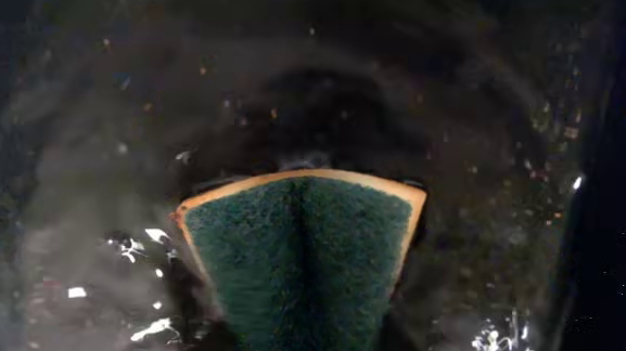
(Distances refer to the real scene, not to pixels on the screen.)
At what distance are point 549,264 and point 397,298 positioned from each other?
0.136 feet

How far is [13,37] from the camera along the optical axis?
8.8 cm

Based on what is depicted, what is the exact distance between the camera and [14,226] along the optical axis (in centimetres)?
9.1

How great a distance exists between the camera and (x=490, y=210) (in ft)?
0.304

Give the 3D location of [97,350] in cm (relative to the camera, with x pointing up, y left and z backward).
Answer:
(-4.8, 5.9, -9.4)

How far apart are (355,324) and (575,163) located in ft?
0.234

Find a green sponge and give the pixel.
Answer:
[298,269]

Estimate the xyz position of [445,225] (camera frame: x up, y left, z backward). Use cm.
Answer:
(-1.3, -3.5, -9.3)

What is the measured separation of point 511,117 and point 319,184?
5.2 centimetres

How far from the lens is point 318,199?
91mm

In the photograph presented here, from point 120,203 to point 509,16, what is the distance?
0.110 metres

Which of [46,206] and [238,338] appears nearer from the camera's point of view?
[238,338]

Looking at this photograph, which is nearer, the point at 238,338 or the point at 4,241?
the point at 238,338

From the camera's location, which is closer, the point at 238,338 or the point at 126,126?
the point at 238,338

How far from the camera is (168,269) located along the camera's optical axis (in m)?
0.092

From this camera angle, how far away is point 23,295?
93 millimetres

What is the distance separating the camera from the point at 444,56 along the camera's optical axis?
0.293 ft

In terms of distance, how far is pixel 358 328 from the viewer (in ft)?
0.240
